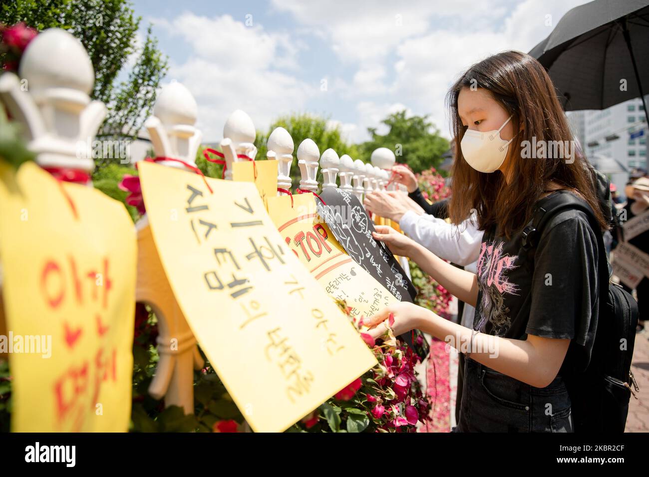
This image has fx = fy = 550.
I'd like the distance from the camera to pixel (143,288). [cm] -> approximately 77.1 centimetres
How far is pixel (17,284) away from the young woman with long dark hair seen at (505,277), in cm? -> approximately 90.5 centimetres
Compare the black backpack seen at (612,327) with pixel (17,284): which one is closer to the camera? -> pixel (17,284)
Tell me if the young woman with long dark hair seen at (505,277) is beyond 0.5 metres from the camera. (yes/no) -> yes
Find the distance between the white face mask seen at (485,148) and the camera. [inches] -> approximately 47.3 inches
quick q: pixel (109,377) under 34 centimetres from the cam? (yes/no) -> no
